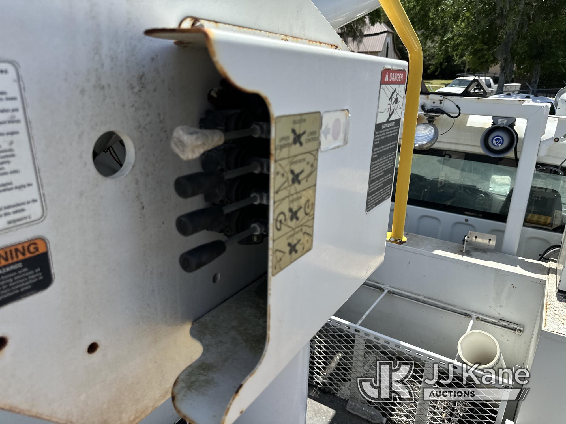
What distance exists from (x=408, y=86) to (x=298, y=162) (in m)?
1.02

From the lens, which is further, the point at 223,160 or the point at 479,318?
the point at 479,318

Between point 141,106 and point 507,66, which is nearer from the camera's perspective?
point 141,106

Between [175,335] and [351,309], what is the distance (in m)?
2.36

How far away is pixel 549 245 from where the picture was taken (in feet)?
9.47

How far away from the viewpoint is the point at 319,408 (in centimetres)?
265

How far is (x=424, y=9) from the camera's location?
13211mm

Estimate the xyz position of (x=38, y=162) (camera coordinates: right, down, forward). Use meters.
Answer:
(-0.34, -0.07, 0.58)

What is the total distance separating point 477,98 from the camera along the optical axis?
2578 mm

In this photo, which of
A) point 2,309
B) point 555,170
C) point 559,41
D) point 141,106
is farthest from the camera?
point 559,41

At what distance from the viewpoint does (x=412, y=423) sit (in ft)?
7.92

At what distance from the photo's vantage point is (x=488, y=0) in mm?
11906

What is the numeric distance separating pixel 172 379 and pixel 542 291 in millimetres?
2176

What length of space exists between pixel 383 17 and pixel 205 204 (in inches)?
514

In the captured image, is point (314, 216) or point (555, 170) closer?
point (314, 216)

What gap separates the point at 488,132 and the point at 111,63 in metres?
2.55

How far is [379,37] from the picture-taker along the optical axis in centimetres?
2003

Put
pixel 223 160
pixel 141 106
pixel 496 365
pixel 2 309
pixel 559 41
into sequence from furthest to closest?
pixel 559 41, pixel 496 365, pixel 223 160, pixel 141 106, pixel 2 309

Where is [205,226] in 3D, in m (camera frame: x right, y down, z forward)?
(-0.14, 0.03, 0.74)

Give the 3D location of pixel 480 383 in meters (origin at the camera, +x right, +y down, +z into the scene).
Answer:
(0.92, 0.80, 1.96)

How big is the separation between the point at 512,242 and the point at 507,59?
11532mm

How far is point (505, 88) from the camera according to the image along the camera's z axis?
463 inches

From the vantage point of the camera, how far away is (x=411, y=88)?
5.16 ft
